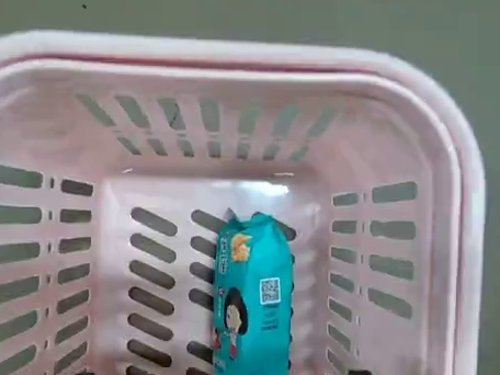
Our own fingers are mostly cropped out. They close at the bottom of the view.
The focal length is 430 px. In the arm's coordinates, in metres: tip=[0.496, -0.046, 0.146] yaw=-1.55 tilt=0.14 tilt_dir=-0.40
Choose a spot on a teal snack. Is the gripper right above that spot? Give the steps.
Teal snack: at (251, 311)
Spot straight below the gripper: (227, 316)
Gap right in the image ≈ 0.013 m
Gap up in the image ≈ 0.006 m
Image right, in the arm's axes = (cos(yaw), sin(yaw)) = (cos(-1.55), sin(-1.55)) = (0.021, -1.000)
Image up, in the arm's axes = (-sin(yaw), cos(yaw)) = (1.000, 0.021)
Move = gap right × image right + gap up × image up = 0.013 × (0.021, -1.000) + 0.006 × (1.000, 0.021) = (0.006, -0.013) m
Target = tip + move = (0.496, -0.046) + (0.006, -0.013) = (0.502, -0.059) m
Distance to move = √(0.006² + (-0.013)²) = 0.014 m
Lined up (within 0.02 m)? 0.014 < 0.02, so yes
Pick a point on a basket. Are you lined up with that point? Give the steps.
Basket: at (195, 53)
Spot straight below the gripper: (227, 316)
Gap right in the image ≈ -0.011 m
Gap up in the image ≈ 0.112 m
Image right, in the arm's axes = (cos(yaw), sin(yaw)) = (cos(-1.55), sin(-1.55)) = (0.021, -1.000)
Image up, in the arm's axes = (-sin(yaw), cos(yaw)) = (1.000, 0.021)
Move = gap right × image right + gap up × image up = -0.011 × (0.021, -1.000) + 0.112 × (1.000, 0.021) = (0.112, 0.013) m
Target = tip + move = (0.496, -0.046) + (0.112, 0.013) = (0.608, -0.033) m
Distance to move = √(0.112² + 0.013²) = 0.113 m
Lined up (within 0.02 m)? 0.113 ≥ 0.02, so no
